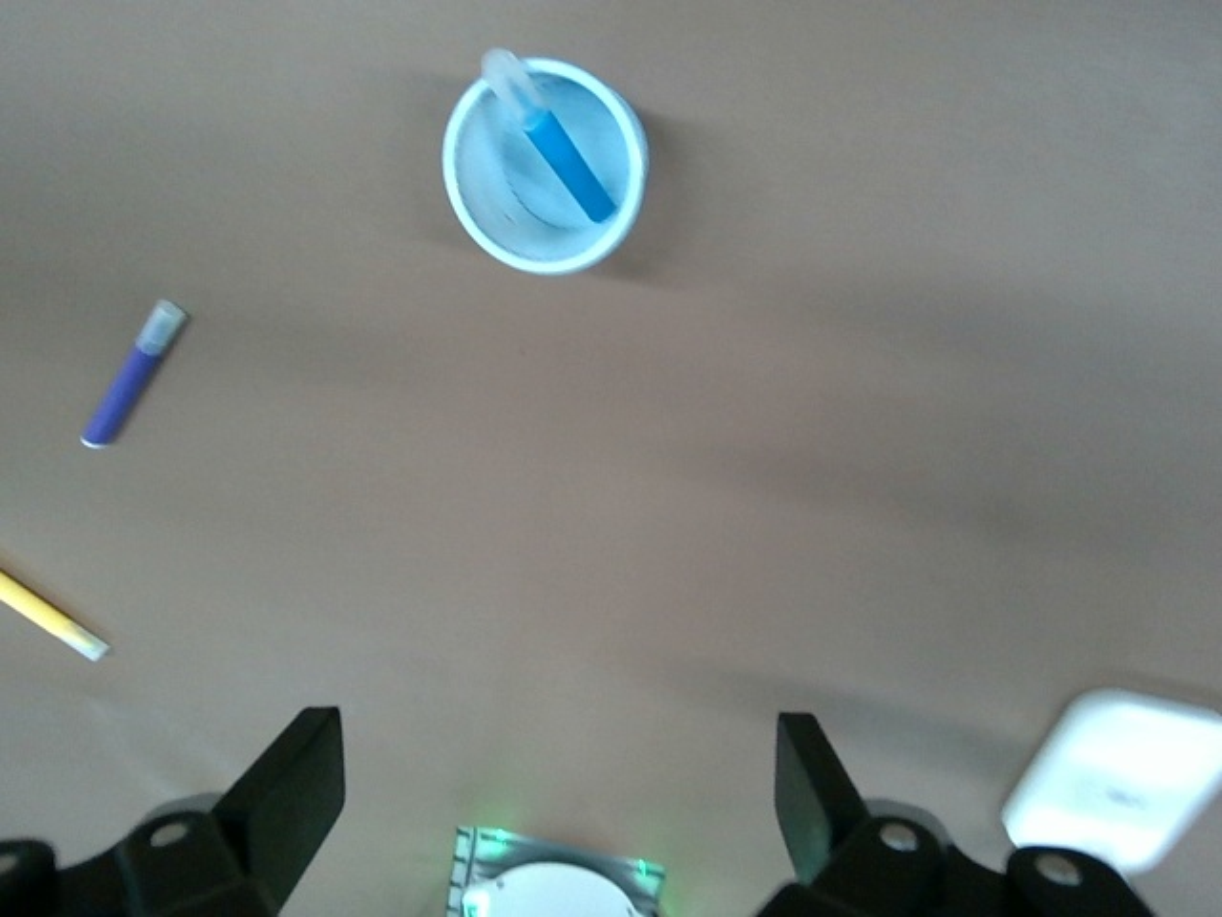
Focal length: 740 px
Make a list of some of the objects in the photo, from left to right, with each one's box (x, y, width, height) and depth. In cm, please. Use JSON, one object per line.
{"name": "yellow marker", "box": [0, 571, 111, 90], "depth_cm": 59.1}
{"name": "blue marker", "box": [80, 300, 107, 149], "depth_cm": 47.1}
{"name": "light blue cup", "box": [443, 57, 204, 218], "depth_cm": 39.8}
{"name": "blue marker", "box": [483, 50, 134, 174], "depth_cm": 30.4}
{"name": "white device", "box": [1002, 690, 220, 183], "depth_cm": 55.8}

